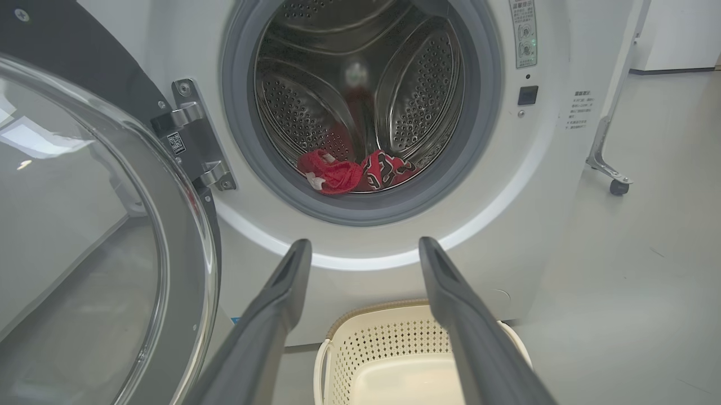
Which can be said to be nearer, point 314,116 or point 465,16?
point 465,16

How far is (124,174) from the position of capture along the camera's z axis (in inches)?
8.17

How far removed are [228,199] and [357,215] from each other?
17.6 centimetres

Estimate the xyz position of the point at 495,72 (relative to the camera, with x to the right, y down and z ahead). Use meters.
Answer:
(0.150, -0.139, 0.295)

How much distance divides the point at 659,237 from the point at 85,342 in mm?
1133

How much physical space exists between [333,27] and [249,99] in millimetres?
319

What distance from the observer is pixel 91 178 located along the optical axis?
182mm

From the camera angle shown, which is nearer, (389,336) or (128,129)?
(128,129)

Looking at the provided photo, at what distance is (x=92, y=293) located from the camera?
18.6 centimetres

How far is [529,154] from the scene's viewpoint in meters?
0.348

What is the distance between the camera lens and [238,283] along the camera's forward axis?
429 millimetres

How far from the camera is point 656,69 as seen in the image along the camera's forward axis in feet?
7.315

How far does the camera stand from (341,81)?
0.611 metres

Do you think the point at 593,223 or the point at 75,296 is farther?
the point at 593,223

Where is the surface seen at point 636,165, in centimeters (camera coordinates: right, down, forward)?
(110.4, -13.8, 104.2)

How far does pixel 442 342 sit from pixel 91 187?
0.514m

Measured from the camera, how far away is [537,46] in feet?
0.931

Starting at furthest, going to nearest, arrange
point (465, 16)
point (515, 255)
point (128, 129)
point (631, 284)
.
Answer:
point (631, 284) > point (515, 255) > point (465, 16) > point (128, 129)

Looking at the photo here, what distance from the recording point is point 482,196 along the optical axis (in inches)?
15.05

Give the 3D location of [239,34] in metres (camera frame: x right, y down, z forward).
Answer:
(-0.118, -0.166, 0.270)

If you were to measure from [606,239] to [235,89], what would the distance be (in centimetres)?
94.3

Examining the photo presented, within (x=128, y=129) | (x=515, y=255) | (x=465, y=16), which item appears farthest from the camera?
(x=515, y=255)

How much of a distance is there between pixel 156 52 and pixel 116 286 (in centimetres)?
22.1
